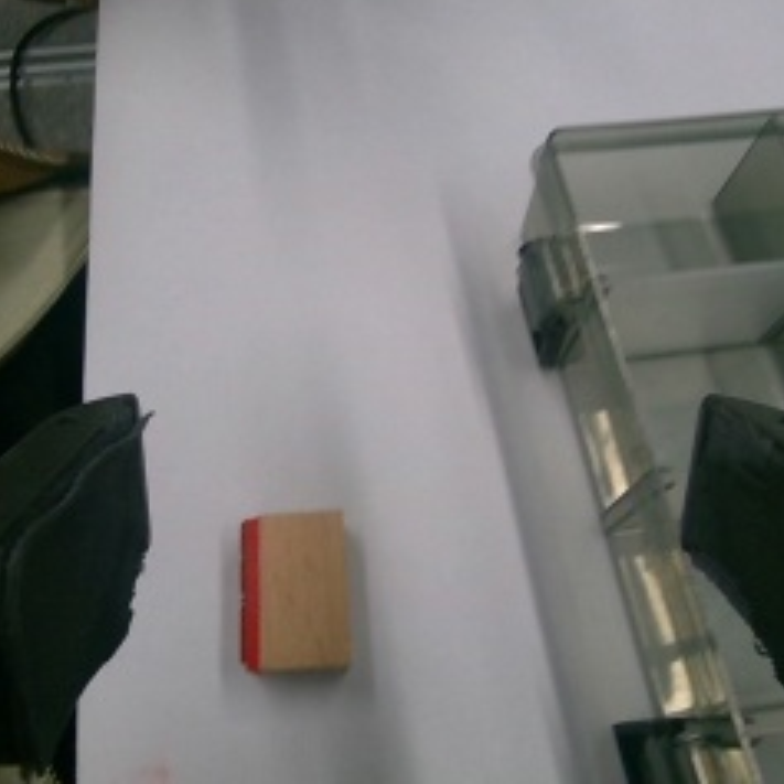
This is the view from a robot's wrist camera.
From end to end, how long is the wooden block? Answer in meters.
0.034
Judging by the image, how wide do you think the wooden block is? Answer in meters.
0.024
Distance of the wooden block from the lens? Answer in meters.
0.160
